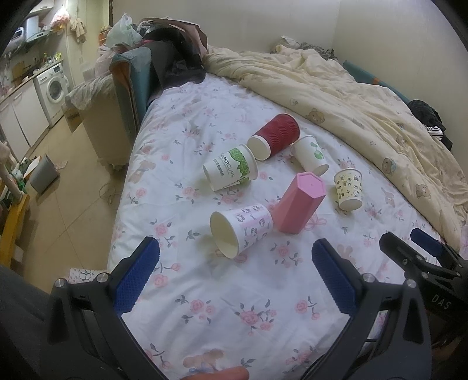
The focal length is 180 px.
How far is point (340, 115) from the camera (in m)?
0.488
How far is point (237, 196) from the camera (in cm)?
33.2
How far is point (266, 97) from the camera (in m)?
0.645
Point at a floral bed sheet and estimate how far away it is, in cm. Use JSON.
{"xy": [222, 307], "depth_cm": 19.9}
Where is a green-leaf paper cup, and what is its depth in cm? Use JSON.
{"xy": [231, 168], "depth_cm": 30.4}
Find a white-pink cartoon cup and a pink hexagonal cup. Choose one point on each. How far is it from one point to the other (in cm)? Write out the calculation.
White-pink cartoon cup: at (241, 228), depth ≈ 22.2 cm
Pink hexagonal cup: at (300, 202), depth ≈ 24.5 cm
Gap across the image ≈ 9.0 cm
Depth gap = 24.5 - 22.2 = 2.3 cm
Distance = √(gap across the image² + depth gap²) = √(9.0² + 2.3²) = 9.3 cm
